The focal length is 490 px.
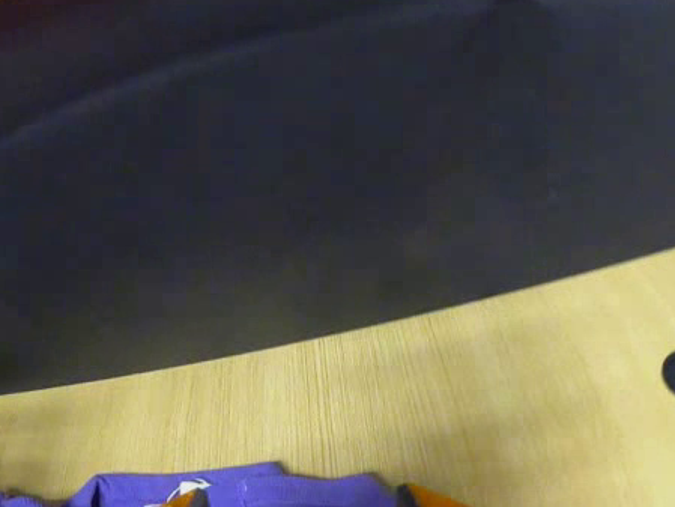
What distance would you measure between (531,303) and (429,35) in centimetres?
29.1

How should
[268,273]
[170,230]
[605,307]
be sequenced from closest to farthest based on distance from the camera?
[170,230] → [268,273] → [605,307]

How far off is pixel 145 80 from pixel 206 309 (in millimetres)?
214

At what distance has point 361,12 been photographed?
18.6cm

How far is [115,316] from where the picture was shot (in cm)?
34.4

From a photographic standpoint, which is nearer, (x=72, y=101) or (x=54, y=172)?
(x=72, y=101)

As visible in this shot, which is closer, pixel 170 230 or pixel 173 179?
pixel 173 179

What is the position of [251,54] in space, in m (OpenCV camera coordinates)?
(-0.035, -0.100, 0.195)

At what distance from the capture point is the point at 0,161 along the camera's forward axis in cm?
20.7

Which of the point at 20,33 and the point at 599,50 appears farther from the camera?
the point at 599,50

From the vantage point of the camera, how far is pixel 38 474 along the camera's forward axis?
359 mm

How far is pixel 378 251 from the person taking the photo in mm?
329

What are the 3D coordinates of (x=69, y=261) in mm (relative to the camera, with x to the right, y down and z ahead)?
(-174, 3, 282)

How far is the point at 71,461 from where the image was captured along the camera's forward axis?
1.208 ft

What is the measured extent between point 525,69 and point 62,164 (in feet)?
0.802

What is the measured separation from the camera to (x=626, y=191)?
30.9cm

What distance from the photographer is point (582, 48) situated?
210mm

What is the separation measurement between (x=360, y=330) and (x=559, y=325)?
17.8cm

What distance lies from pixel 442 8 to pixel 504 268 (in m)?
0.243

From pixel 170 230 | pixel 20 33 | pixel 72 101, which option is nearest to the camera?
pixel 20 33

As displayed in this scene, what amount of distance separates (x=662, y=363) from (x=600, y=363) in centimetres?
5.7

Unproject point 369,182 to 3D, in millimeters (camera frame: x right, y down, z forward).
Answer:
(18, -46, 273)

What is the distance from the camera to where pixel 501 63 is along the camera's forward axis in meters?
0.216
